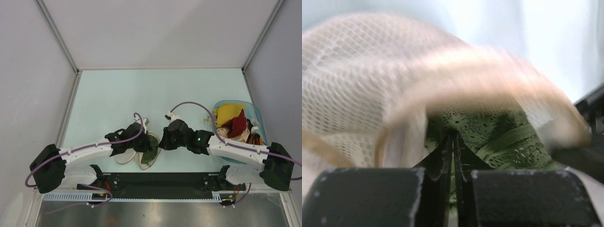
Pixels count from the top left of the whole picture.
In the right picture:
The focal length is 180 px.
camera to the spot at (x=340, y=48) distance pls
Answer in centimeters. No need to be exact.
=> About 13 centimeters
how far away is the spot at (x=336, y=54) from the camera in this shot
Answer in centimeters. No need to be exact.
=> About 13 centimeters
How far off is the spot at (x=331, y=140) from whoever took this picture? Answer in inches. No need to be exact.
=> About 6 inches
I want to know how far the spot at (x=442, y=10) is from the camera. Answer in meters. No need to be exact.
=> About 0.17 meters
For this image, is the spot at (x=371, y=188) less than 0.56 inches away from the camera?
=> Nope
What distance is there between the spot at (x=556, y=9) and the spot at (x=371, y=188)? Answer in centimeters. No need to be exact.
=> About 29 centimeters
